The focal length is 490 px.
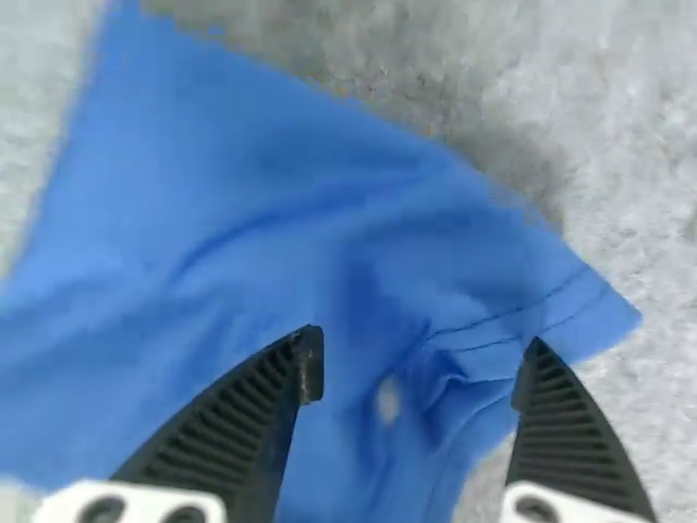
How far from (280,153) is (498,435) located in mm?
120

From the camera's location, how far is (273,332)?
6.72 inches

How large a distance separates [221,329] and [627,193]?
0.475 feet

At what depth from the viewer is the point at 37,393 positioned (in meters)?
0.185

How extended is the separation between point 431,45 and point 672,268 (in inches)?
4.36

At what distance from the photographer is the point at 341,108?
14.8cm

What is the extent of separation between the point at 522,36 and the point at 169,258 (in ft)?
0.443

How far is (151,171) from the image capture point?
16.1cm

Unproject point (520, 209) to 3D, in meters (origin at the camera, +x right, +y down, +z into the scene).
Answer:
(0.054, -0.018, 0.165)

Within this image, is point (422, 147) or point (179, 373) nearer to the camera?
point (422, 147)

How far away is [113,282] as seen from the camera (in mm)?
170

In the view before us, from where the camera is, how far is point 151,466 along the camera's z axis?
3.15 inches

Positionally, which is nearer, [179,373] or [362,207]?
[362,207]

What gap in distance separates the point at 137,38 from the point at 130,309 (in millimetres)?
89

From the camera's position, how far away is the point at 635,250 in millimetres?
168

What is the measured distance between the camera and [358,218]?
15.5 centimetres

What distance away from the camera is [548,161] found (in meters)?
0.162

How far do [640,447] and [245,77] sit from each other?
0.637 feet

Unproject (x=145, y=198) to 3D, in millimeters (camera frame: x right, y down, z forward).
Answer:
(-72, -21, 165)

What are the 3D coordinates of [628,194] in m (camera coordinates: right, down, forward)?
(0.089, -0.022, 0.163)
